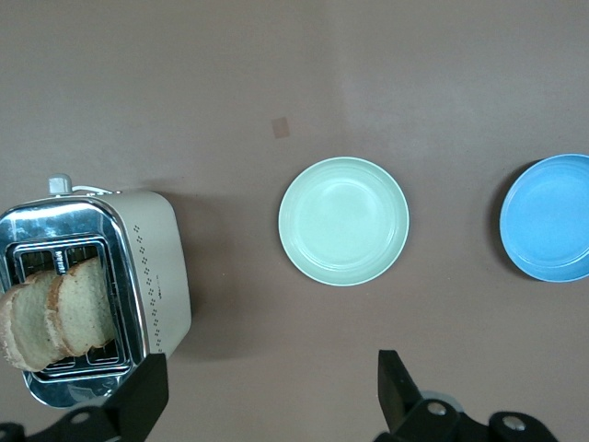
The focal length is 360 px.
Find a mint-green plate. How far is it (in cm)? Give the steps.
Pixel: (344, 212)
Edges: (279, 221), (409, 221)
Size in the image = 409 - 279 = 130 px
Real size ≈ 20.0 cm
Depth = focal length * real size / size in the image = 360 * 20.0 / 130 = 55.4 cm
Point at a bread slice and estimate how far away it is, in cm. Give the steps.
Pixel: (78, 318)
Edges: (69, 270), (85, 352)
Size in the image = sqrt((85 - 69)^2 + (352 - 270)^2) = 84 px
Real size ≈ 9.3 cm
Depth = focal length * real size / size in the image = 360 * 9.3 / 84 = 39.9 cm
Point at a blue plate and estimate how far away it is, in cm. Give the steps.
Pixel: (545, 211)
Edges: (544, 159), (544, 280)
Size in the image = 280 - 159 = 121 px
Real size ≈ 18.6 cm
Depth = focal length * real size / size in the image = 360 * 18.6 / 121 = 55.3 cm
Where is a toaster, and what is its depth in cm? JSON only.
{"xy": [127, 229], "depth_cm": 40.4}
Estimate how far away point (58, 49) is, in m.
0.54
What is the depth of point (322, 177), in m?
0.55
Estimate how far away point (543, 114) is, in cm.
54.1
